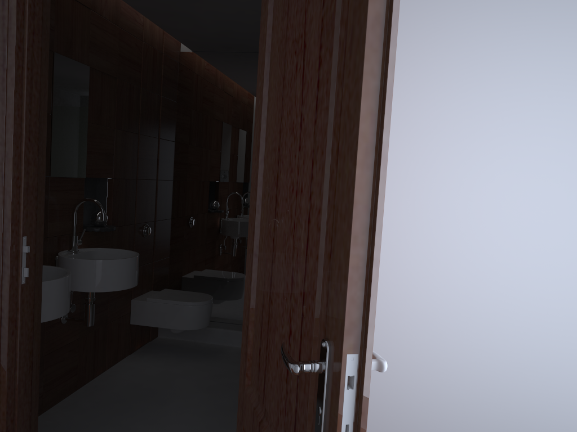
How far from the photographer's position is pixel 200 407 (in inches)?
113

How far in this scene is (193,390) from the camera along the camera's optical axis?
3.09 m

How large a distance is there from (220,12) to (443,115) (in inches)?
87.8

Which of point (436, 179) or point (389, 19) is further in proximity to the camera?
point (436, 179)

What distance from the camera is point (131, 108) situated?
3.37 metres

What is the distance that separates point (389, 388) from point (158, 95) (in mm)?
3070

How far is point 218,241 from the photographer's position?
160 inches

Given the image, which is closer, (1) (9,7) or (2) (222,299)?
(1) (9,7)

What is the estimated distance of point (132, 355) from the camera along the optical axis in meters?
3.60

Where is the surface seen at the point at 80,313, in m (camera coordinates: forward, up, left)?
(2.95, -0.58, 1.23)

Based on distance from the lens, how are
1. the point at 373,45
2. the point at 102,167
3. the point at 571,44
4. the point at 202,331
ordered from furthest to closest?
the point at 202,331, the point at 102,167, the point at 571,44, the point at 373,45

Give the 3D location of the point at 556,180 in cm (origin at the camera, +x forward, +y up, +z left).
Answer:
(117, 8, -63)

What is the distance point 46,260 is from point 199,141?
1.76m

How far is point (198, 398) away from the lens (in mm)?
2983

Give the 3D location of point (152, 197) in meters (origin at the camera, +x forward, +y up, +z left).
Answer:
(3.77, 0.14, 1.03)

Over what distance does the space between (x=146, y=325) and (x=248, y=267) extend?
2.58 meters

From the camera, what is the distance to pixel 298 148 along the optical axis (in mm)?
852

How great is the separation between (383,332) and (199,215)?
300 centimetres

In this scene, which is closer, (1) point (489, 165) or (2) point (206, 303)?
(1) point (489, 165)

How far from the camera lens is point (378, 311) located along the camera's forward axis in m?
1.26

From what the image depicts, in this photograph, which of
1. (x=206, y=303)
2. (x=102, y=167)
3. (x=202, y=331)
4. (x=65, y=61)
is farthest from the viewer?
(x=202, y=331)

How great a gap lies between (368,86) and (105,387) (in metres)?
2.99

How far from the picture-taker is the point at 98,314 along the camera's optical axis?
124 inches
